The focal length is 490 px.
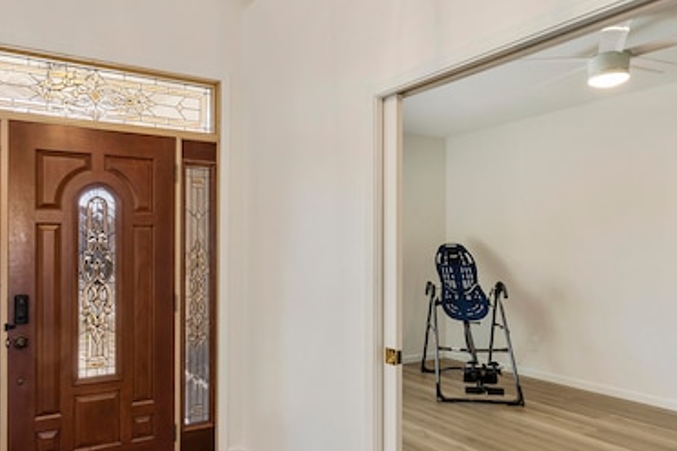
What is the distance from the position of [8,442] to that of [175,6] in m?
2.83

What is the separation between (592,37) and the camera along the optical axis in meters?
3.72

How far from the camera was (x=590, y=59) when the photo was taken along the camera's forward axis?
3.88 metres

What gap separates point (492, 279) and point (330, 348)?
416cm

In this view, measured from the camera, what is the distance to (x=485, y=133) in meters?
6.44

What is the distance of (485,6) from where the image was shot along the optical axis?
1.95 metres

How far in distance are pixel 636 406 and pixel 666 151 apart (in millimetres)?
2286

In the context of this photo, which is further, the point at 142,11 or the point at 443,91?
the point at 443,91

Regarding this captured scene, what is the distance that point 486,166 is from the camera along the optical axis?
6386 millimetres

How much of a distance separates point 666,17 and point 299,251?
2.76 metres

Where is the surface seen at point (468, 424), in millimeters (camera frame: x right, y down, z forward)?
(1035, 1649, 4049)

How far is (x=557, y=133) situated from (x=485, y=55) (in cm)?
416

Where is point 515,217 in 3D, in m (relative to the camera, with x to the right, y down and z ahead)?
(1.96, -0.04, 6.03)

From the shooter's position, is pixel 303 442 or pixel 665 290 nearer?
pixel 303 442

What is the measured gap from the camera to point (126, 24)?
2.98 meters

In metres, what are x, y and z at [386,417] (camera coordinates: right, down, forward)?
(0.21, 0.88, 2.20)

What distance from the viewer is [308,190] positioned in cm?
275

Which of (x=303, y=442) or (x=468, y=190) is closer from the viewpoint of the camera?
(x=303, y=442)

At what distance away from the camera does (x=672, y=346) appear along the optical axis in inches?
186

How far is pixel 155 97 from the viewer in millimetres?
3114

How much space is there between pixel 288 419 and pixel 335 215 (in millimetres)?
1252

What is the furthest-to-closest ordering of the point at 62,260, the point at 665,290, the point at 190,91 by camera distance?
the point at 665,290 → the point at 190,91 → the point at 62,260

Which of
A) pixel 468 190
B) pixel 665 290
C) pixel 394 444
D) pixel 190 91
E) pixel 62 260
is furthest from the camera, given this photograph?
pixel 468 190
